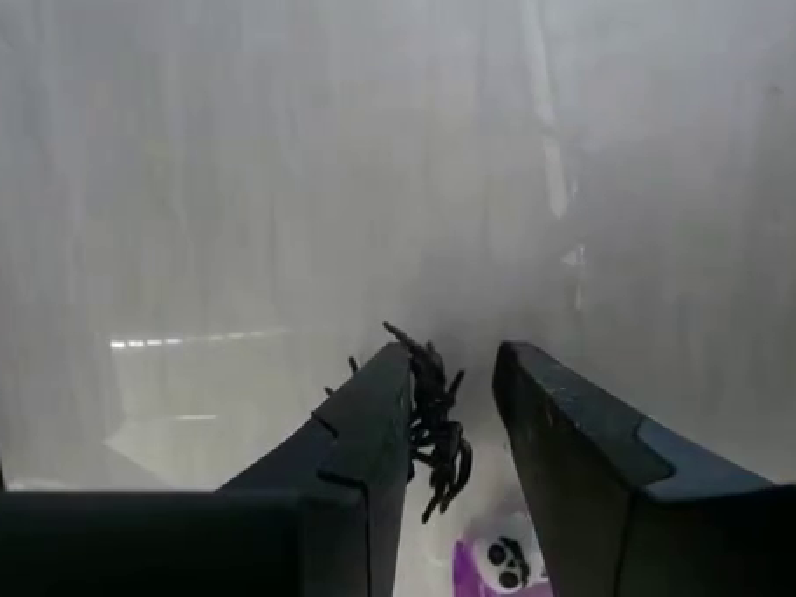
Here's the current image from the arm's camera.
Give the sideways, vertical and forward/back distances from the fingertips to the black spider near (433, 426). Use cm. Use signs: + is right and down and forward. (-0.8, +0.5, -0.9)
